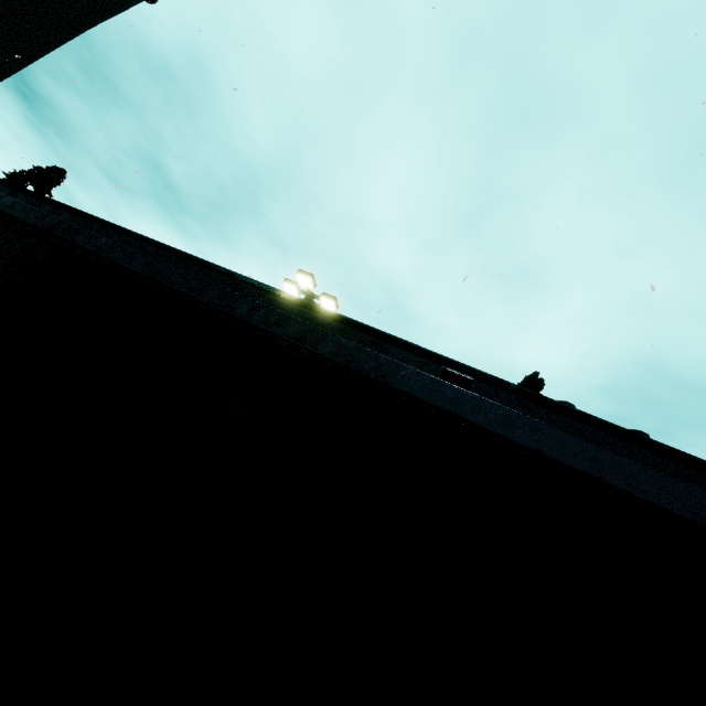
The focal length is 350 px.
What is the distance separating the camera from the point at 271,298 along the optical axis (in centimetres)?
163

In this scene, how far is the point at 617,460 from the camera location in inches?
43.5

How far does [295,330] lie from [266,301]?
0.86 feet

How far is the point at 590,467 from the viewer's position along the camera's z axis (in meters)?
1.10

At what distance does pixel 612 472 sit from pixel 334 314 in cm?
110

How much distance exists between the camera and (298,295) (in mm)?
14508

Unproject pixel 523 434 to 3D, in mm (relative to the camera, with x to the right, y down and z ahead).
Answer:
(565, 269, 1170)

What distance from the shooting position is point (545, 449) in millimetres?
1140

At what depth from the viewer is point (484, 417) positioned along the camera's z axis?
1210mm

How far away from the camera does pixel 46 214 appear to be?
6.65 ft

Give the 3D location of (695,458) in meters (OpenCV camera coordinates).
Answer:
(1.06, 0.33, 1.09)

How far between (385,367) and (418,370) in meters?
0.12

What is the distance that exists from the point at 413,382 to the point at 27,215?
240cm

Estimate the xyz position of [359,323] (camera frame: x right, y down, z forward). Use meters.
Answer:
(0.02, -0.12, 1.45)

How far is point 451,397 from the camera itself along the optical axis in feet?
4.12

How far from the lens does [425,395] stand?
1269 millimetres
